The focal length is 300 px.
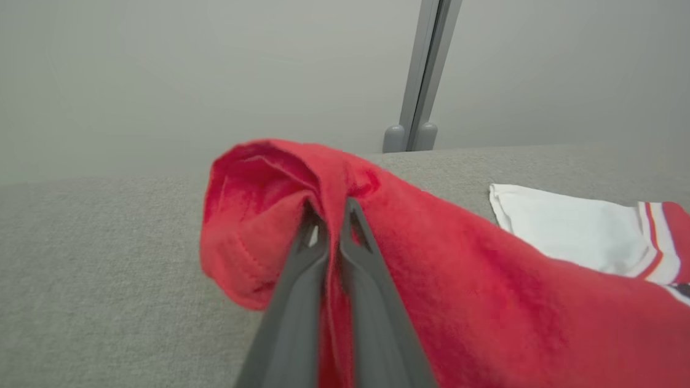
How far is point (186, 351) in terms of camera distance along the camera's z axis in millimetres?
155

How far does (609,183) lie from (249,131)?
520mm

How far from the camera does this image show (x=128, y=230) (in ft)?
0.728

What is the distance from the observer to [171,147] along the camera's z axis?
0.557 metres

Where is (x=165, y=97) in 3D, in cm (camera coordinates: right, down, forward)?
(-30.3, -16.2, 49.2)

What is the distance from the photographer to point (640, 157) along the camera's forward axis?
321 mm

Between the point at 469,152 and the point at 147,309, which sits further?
the point at 469,152

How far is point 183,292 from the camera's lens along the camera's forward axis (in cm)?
18.1

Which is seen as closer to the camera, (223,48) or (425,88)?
(223,48)

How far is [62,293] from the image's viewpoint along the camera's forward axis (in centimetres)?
17.9

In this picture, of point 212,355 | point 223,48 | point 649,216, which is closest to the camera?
point 212,355

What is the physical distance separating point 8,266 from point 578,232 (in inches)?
16.00

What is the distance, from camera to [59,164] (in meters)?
0.544

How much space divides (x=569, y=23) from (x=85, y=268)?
0.729 metres

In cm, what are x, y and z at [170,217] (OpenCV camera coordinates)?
(-13.8, 1.8, 23.3)

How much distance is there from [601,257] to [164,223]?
31.6cm

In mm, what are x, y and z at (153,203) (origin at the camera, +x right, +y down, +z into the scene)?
(-162, 8, 249)

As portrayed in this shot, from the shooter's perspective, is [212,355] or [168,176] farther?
[168,176]

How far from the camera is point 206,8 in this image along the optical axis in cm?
41.7

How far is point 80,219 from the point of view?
23.2cm

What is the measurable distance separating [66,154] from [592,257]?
77.1 cm

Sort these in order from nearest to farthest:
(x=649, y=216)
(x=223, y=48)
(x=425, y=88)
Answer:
(x=649, y=216) < (x=223, y=48) < (x=425, y=88)

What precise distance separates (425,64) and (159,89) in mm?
454
